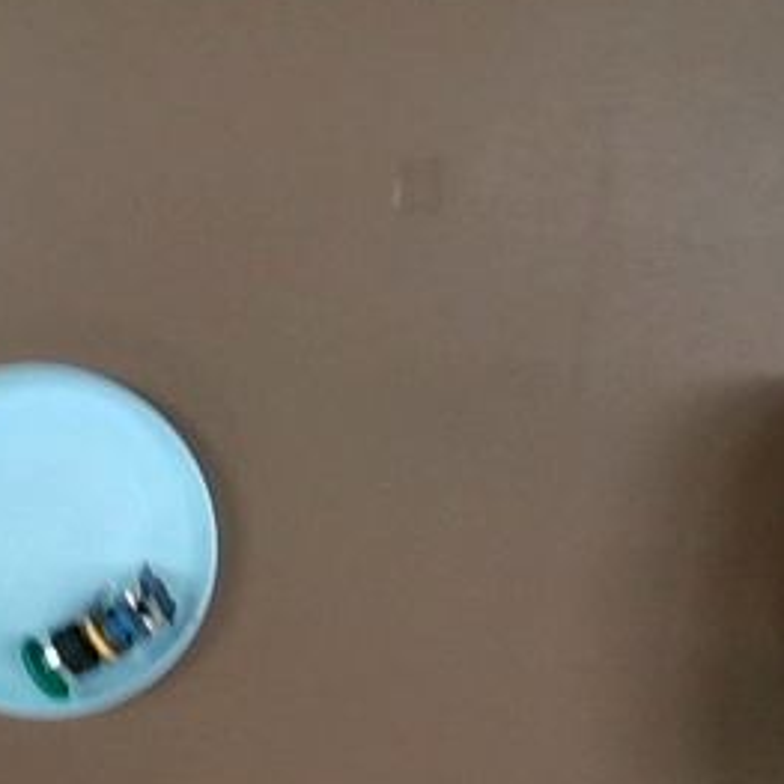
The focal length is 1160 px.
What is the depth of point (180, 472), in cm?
60.8
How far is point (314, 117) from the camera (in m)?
0.60
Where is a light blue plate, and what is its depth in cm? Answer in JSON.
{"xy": [34, 481], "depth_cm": 61.6}
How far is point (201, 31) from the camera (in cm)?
59.1
